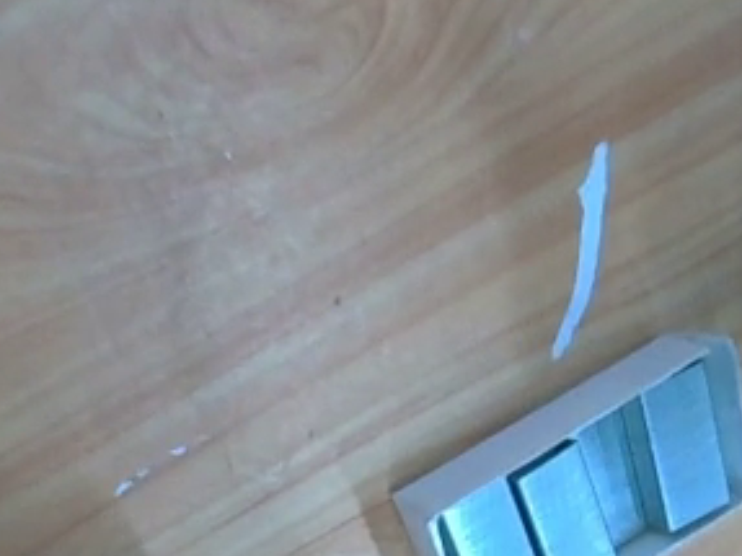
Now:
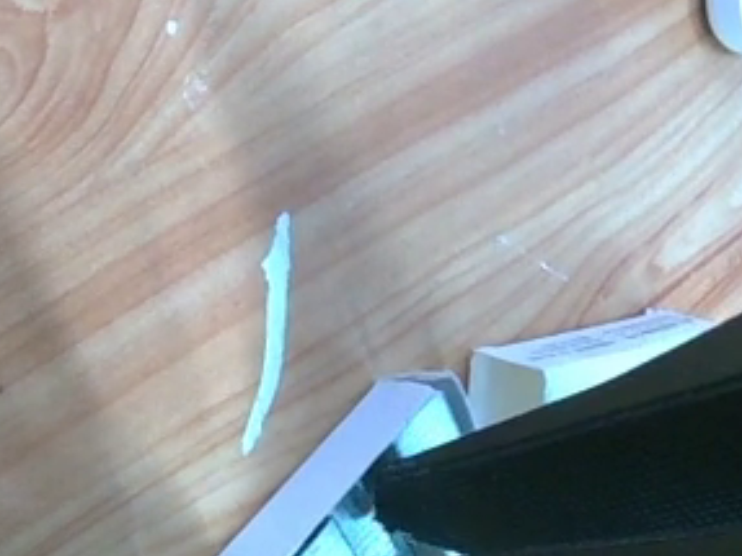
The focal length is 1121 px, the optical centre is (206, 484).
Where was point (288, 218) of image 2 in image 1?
[606, 148]
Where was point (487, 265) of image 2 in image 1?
out of view
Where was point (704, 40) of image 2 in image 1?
out of view
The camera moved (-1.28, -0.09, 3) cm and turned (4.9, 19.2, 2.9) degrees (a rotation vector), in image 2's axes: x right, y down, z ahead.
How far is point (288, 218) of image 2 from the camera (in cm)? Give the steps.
In image 1: (606, 148)
Lens distortion: small
With the camera's turn undone = (606, 148) rotated by (-4.9, -19.2, -2.9) degrees = (197, 257)
Shift in x = 197 - 288 = -91 px
Pixels from centre = 197 - 206 = -9 px
Depth = (focal length * move right - pixels from centre * move ahead) / shift = (1121 * (-1.28) - (-9) * 3) / (-91) = (-1434.88 - (-27)) / (-91) = -1407.88 / (-91) = 15.5 cm
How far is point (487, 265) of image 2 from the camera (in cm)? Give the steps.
In image 1: out of view, so can't triangulate
Estimated depth ~ 18.6 cm
